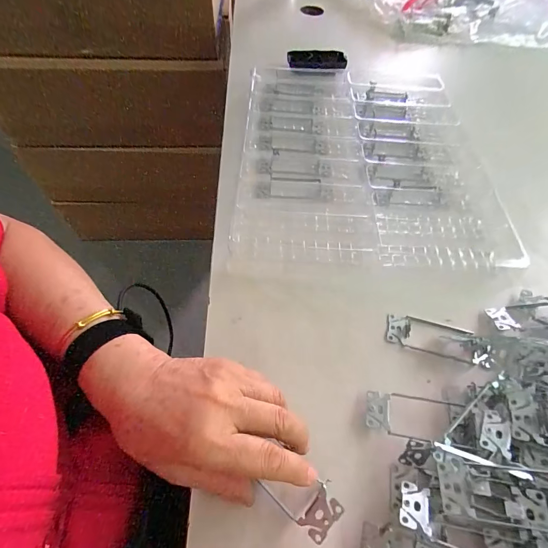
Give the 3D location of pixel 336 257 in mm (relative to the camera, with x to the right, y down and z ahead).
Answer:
(74, -19, 384)

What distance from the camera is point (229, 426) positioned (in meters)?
0.218

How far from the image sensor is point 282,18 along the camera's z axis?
76.2cm

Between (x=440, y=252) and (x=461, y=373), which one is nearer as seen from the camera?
(x=461, y=373)

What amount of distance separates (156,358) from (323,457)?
16.4 cm

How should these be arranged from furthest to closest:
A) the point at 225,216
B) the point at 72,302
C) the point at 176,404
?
the point at 225,216 > the point at 72,302 > the point at 176,404

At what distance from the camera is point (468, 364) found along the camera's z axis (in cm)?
32.6

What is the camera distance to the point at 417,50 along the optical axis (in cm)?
69.1

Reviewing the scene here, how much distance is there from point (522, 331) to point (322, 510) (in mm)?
261

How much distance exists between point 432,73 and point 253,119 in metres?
0.435

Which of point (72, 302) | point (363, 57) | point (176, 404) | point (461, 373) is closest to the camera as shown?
point (176, 404)

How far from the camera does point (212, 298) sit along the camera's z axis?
1.163 ft

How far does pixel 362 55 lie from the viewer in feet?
2.262

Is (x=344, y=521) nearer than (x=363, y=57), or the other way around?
(x=344, y=521)

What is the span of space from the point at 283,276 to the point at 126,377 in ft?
0.635

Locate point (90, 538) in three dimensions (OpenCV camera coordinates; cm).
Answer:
(-14.6, 21.1, 25.9)

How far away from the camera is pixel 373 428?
286 mm

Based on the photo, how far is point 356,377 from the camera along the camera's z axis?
312 mm

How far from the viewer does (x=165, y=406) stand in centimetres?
22.1

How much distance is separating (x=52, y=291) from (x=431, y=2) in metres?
0.955

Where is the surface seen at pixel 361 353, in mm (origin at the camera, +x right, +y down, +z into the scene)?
(87, 80, 327)

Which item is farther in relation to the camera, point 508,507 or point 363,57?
point 363,57

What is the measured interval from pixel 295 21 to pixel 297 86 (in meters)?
0.323
